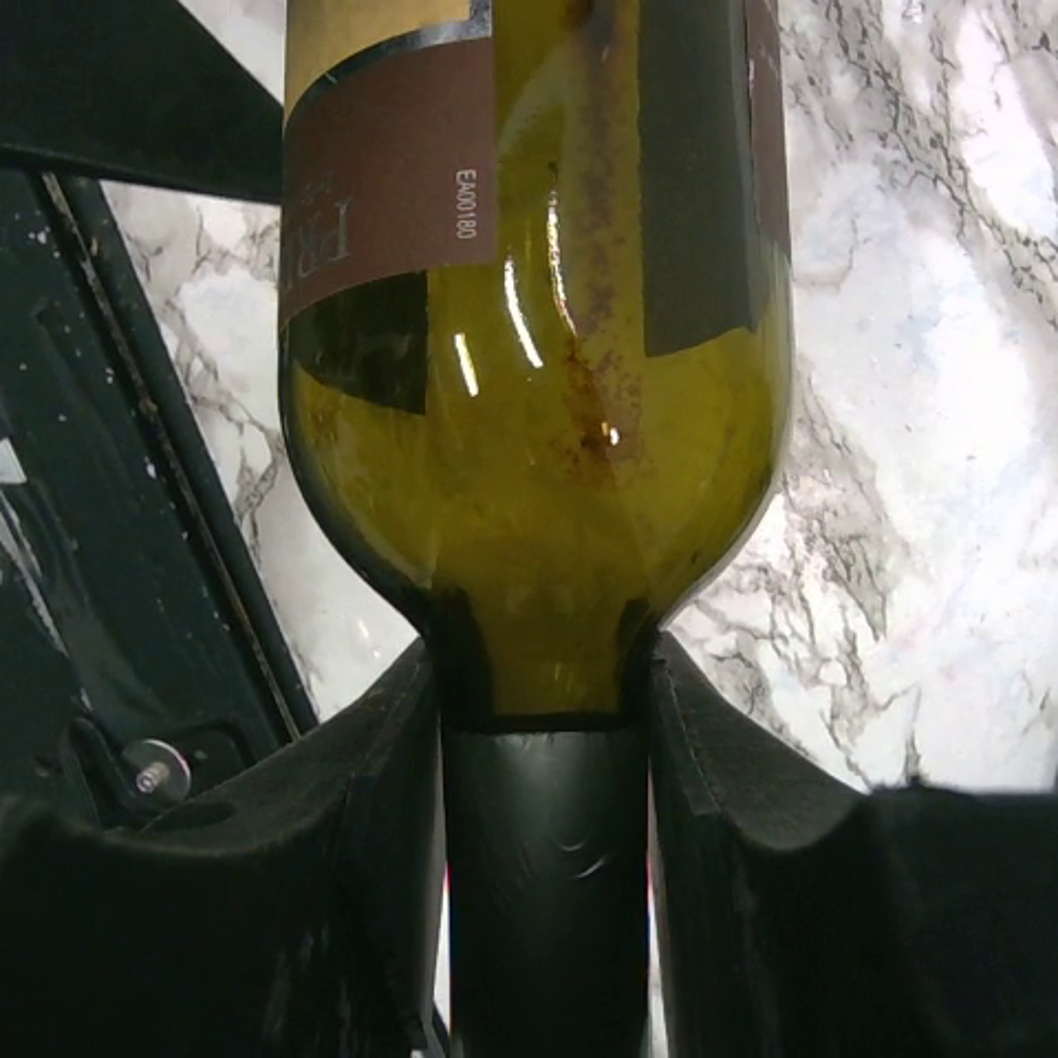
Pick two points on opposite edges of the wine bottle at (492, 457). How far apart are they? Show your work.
Actual span ~ 6.4 cm
Edge pixels: (292, 457), (779, 457)
Apparent span = 779 - 292 = 487 px
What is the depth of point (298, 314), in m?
0.106
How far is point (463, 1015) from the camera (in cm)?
11.2
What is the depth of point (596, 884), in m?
0.108
